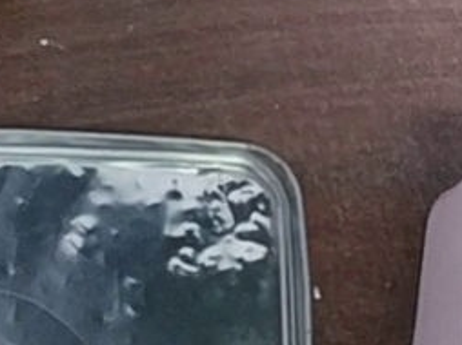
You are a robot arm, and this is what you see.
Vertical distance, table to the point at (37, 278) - 0.000 metres
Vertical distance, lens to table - 0.218 metres
